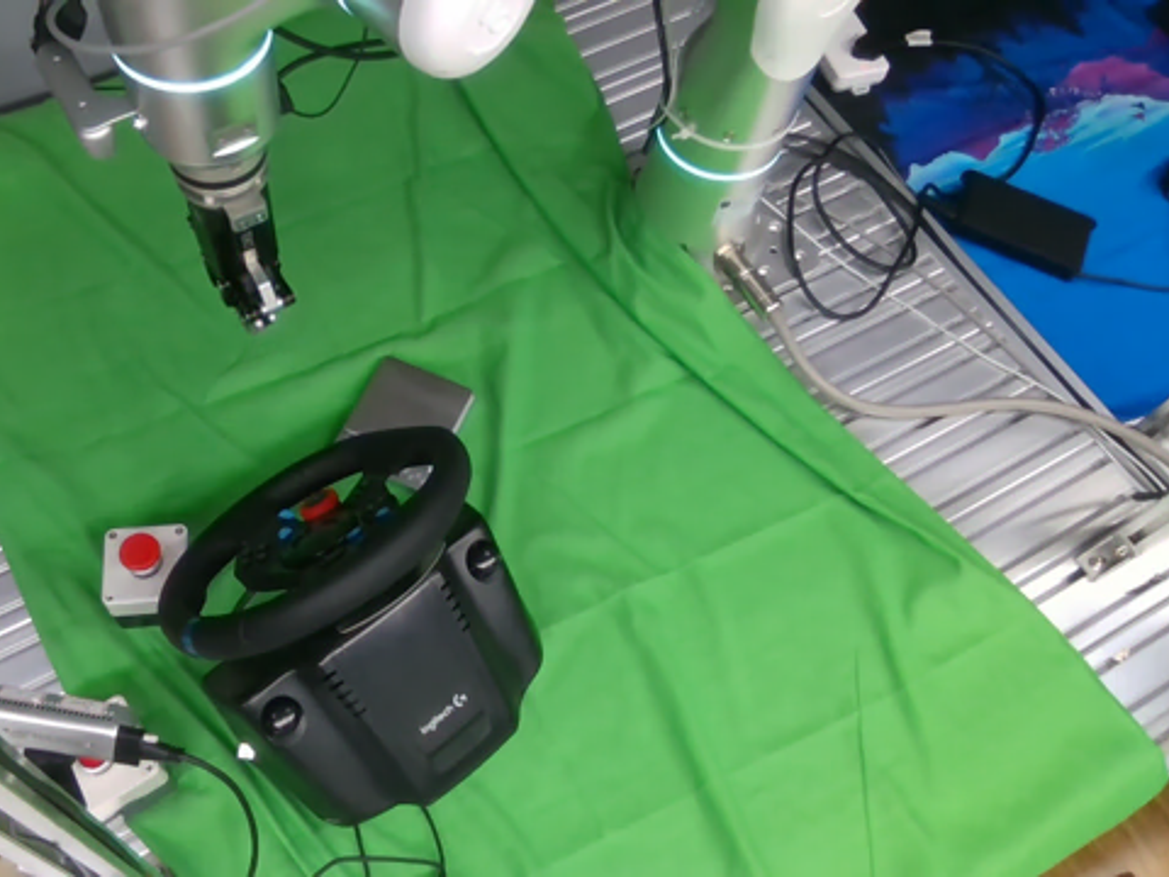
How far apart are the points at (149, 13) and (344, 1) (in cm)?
11.3
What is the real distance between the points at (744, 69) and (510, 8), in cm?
39.7
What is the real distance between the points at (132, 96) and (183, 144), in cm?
4.2
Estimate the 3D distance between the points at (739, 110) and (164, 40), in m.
0.558
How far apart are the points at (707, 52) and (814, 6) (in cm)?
11.1
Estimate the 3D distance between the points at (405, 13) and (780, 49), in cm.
43.8
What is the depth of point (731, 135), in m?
1.023
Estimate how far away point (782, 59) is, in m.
0.938
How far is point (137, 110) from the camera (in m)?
0.717
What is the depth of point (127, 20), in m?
0.640
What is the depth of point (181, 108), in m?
0.696
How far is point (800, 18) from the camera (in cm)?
89.0
